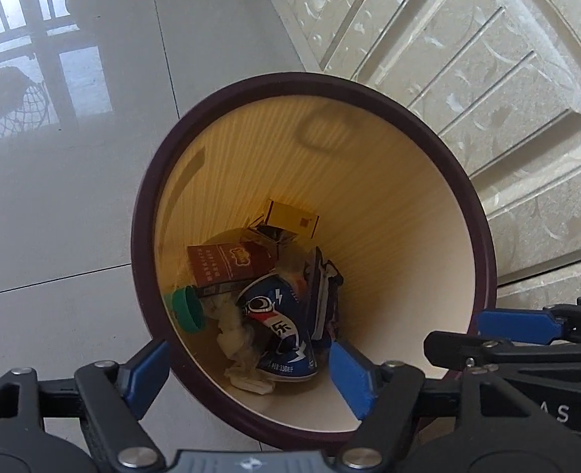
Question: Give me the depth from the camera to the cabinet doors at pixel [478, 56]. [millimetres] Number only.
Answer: 269

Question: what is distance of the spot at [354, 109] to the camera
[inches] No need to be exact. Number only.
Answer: 11

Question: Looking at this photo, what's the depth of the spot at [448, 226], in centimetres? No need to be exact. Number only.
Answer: 28

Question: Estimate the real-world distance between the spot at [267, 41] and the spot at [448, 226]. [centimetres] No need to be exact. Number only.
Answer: 49

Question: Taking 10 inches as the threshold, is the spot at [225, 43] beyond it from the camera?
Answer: Yes

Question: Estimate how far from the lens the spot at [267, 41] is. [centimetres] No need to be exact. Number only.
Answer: 60

